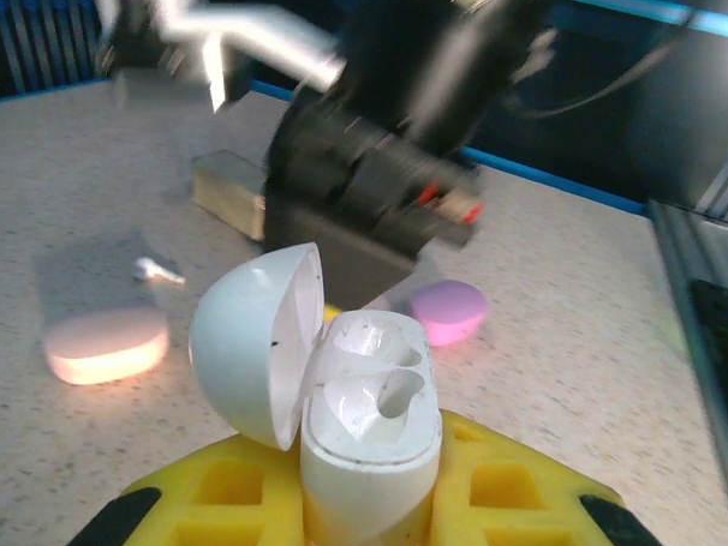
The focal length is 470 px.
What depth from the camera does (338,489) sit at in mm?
59

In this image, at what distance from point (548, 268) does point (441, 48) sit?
0.334 metres

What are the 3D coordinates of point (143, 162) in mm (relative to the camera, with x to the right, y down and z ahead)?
(-213, -107, 447)

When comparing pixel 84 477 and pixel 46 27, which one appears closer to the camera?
pixel 84 477

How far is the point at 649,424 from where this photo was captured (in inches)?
11.52

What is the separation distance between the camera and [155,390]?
0.810 ft

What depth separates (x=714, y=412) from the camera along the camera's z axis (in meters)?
0.313

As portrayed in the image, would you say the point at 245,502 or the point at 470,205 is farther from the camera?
the point at 470,205

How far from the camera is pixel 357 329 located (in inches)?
3.52

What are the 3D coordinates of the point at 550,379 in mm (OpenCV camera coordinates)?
(124, 71, 309)

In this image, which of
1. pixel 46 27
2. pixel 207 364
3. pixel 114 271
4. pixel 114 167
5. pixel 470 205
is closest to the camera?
pixel 207 364

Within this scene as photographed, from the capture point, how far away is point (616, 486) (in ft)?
0.825

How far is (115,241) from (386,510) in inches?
13.44

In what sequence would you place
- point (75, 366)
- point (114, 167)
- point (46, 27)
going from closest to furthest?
1. point (75, 366)
2. point (114, 167)
3. point (46, 27)

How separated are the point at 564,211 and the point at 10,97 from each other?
2.130ft

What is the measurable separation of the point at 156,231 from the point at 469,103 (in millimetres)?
292

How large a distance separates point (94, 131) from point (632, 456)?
54.9cm

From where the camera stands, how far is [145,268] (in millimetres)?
310

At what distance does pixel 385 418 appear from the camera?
63 millimetres

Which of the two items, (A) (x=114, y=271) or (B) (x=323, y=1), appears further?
(B) (x=323, y=1)

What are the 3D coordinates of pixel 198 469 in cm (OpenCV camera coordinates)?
(-2.3, 2.8, 6.5)

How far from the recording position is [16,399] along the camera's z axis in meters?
0.228

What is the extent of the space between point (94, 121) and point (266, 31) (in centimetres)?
46.3
